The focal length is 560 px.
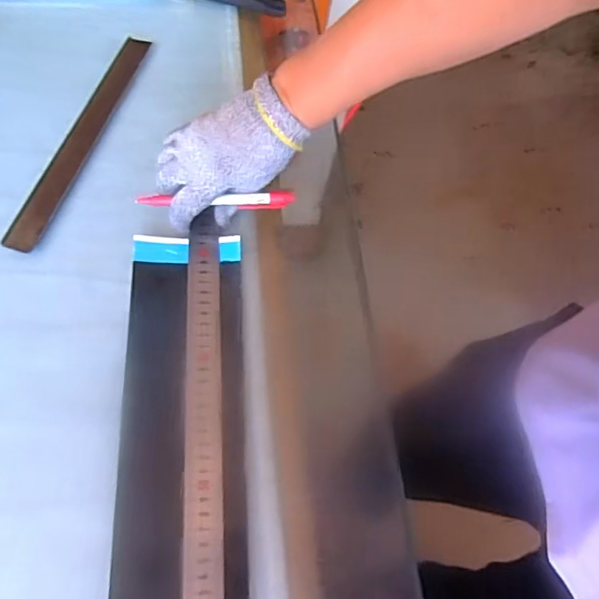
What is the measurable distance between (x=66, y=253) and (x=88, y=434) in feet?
0.551

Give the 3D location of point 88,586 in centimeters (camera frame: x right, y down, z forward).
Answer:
(-14.9, 20.3, 38.3)

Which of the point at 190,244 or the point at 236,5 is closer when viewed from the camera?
the point at 190,244

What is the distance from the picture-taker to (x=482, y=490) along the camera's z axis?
25.80 inches

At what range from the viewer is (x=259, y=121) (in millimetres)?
443

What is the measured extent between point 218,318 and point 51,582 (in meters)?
0.229

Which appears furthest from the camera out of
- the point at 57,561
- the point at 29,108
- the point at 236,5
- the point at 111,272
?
the point at 236,5

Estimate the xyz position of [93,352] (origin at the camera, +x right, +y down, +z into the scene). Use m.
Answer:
(-0.173, 0.044, 0.455)

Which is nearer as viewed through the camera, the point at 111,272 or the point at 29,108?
the point at 111,272

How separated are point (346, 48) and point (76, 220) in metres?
0.289

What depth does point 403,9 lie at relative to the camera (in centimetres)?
36.6

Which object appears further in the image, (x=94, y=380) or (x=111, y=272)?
(x=111, y=272)

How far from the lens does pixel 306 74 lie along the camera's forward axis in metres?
0.421

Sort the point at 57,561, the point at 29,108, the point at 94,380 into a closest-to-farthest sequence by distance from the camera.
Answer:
the point at 57,561 < the point at 94,380 < the point at 29,108

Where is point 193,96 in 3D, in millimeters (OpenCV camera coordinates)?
(-118, -223, 608)

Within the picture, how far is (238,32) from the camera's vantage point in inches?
25.80

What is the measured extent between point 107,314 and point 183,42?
0.355 meters

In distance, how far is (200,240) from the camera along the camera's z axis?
0.505 meters

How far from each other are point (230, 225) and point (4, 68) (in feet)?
1.060

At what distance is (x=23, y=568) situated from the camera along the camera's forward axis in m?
0.378

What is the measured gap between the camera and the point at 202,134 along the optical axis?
443mm

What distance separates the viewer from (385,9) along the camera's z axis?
37.3cm

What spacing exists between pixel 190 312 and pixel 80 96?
30.6cm
